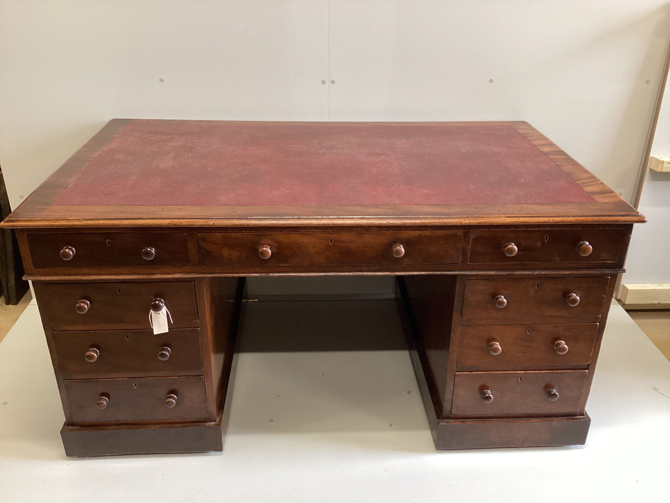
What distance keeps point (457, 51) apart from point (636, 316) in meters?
1.39

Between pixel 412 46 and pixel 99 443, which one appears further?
pixel 412 46

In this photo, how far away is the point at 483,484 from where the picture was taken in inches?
62.3

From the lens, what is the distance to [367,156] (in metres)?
1.73

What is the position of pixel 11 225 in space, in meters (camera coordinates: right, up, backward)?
(-0.75, 0.06, -1.32)

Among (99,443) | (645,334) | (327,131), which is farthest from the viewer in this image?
(645,334)

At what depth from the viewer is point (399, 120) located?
212 centimetres

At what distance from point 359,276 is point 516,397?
943mm

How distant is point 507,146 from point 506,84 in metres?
0.37

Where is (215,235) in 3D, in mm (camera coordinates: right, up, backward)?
(-291, 38, -1373)

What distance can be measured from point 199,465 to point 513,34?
5.79 ft

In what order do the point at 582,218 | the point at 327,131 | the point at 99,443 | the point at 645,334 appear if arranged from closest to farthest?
the point at 582,218 < the point at 99,443 < the point at 327,131 < the point at 645,334

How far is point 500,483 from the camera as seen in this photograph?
1586 mm

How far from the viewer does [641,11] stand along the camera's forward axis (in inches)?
78.4

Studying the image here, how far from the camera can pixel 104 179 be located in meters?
1.54

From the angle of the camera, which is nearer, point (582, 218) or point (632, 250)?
point (582, 218)

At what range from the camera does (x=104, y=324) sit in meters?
1.49

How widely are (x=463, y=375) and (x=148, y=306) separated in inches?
34.9

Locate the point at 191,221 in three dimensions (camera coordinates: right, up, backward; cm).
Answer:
(-34, 7, -133)

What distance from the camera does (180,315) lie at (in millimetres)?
1493

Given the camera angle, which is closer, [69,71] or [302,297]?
[69,71]

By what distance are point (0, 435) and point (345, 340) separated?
1.17 meters

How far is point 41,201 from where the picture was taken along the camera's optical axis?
4.65 ft
